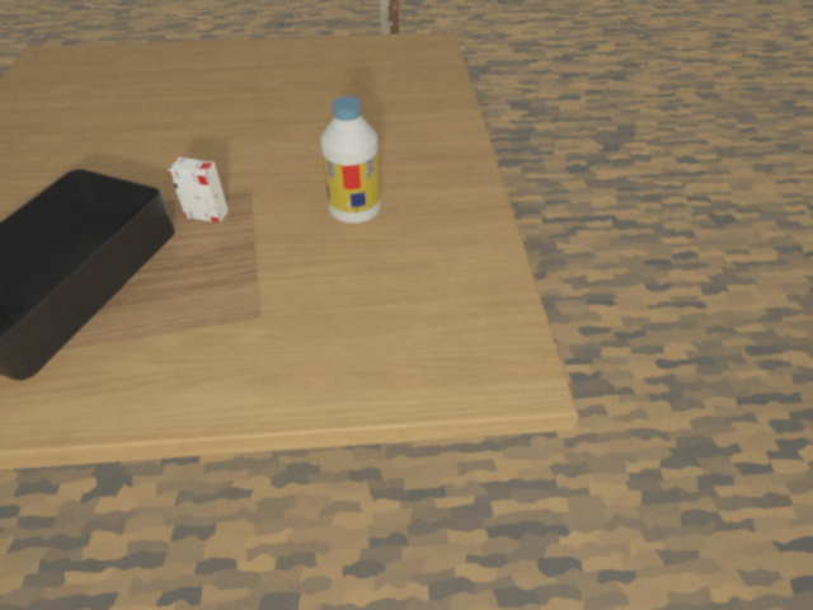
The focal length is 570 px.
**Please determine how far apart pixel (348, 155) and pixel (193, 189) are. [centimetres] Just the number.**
19

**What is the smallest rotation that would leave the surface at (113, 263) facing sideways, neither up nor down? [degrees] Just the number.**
0

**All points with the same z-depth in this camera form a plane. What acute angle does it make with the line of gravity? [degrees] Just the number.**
48

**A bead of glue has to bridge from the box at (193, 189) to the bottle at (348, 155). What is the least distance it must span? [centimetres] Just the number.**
13

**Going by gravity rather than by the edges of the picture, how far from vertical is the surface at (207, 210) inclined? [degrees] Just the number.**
0

